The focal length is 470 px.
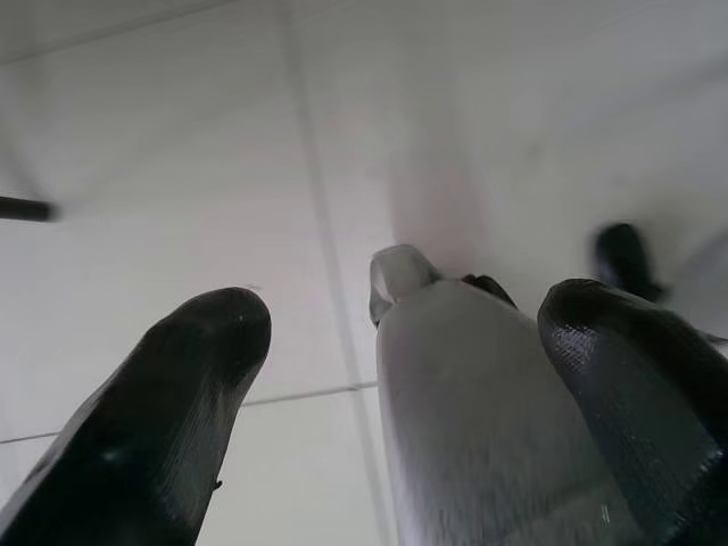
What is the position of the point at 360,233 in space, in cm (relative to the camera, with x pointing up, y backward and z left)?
(5.3, -64.8, 1.1)

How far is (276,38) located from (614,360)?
0.685 m

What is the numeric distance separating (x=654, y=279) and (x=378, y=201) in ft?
1.249

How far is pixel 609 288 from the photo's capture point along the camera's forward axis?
0.090 meters

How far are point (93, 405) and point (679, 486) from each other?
82mm

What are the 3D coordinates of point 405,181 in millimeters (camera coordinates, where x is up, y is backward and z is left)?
(123, -631, -52)

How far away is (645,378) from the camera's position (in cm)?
6.9

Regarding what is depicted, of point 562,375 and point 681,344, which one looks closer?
point 681,344

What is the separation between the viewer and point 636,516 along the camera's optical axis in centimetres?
7.2

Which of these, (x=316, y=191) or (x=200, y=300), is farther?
(x=316, y=191)

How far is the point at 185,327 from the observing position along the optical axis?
0.077m

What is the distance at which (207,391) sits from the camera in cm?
7.1

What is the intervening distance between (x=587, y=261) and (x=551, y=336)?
0.580 m

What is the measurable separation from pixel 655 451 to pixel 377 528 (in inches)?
28.86

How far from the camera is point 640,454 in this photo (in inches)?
2.81

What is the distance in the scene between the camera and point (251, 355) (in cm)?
9.4

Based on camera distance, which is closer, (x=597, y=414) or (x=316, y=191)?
(x=597, y=414)

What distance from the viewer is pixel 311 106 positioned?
25.27 inches

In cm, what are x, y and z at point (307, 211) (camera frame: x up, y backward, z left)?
(8.6, -65.6, 8.5)

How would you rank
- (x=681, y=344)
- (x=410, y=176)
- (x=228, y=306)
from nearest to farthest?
1. (x=681, y=344)
2. (x=228, y=306)
3. (x=410, y=176)

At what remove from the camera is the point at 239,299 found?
0.306ft

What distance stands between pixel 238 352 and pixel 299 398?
63.3 cm

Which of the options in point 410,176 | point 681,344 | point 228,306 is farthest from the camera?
point 410,176
